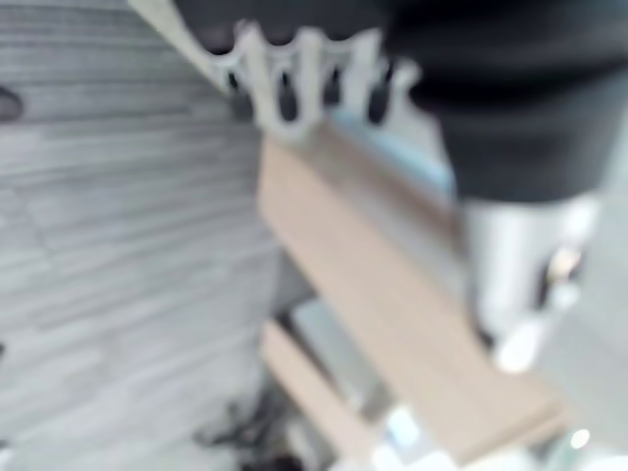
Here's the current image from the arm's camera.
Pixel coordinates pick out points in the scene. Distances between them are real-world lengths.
how far apart point (x=275, y=66) and point (x=535, y=152)
Answer: 0.174 m
Find the distance between point (x=521, y=342) and point (x=549, y=106).
Answer: 0.150 m
Estimate the camera's range to point (x=515, y=185).
Answer: 0.078 m
If you measured straight from point (x=540, y=148) to point (x=515, y=185) with a ruler, what would you get?
Answer: 0.012 m
Which of the two, point (x=540, y=148) or point (x=275, y=66), is further from the camera?
Answer: point (x=275, y=66)
If I'm looking through this camera, how far away is point (x=521, y=342)?
Answer: 0.170 m
